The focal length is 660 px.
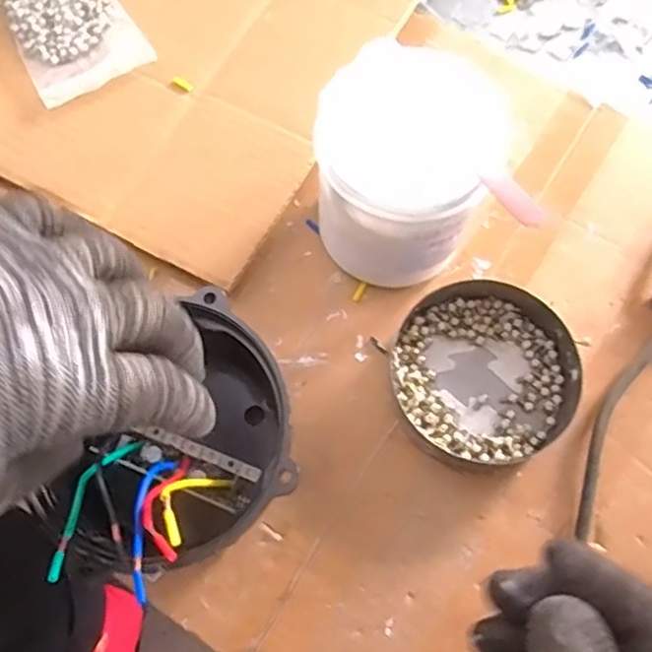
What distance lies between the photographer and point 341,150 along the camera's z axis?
0.334 metres

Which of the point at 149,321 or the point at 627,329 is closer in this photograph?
the point at 149,321

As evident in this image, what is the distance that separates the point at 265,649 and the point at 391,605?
0.230ft

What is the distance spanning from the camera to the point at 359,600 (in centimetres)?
35.4

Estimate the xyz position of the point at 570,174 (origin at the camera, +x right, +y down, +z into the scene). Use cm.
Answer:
(16.6, -10.2, 44.8)

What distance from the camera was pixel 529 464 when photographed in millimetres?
382

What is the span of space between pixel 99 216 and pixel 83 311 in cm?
21.0

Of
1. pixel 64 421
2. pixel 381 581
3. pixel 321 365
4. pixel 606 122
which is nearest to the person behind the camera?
pixel 64 421

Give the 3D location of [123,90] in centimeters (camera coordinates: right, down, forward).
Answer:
(-13.8, -16.0, 45.0)

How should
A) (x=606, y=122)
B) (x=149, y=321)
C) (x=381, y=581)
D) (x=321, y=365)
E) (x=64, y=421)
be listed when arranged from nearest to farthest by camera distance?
1. (x=64, y=421)
2. (x=149, y=321)
3. (x=381, y=581)
4. (x=321, y=365)
5. (x=606, y=122)

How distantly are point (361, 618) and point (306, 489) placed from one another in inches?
2.86

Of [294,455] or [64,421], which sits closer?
[64,421]

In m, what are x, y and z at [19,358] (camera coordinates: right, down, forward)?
(-0.093, 0.010, 0.202)

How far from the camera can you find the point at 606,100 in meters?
0.469

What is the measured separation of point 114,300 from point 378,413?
0.199 meters

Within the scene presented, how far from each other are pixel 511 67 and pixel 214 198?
0.240 metres

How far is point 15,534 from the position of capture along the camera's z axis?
57.4 centimetres

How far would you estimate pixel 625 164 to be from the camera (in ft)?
1.476

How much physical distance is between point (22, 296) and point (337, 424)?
0.216 meters

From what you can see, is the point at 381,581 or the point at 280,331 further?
the point at 280,331

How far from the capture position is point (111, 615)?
2.486 feet

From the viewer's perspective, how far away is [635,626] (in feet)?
0.731

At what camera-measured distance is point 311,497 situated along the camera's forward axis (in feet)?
1.220
